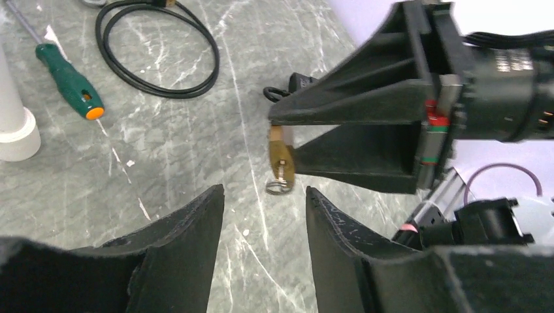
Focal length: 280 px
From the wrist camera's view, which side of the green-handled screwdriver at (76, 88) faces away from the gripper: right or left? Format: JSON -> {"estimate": "left"}
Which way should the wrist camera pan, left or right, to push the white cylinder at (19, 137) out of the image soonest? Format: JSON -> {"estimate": "right"}
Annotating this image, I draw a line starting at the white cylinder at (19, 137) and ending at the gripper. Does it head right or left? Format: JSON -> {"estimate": "right"}
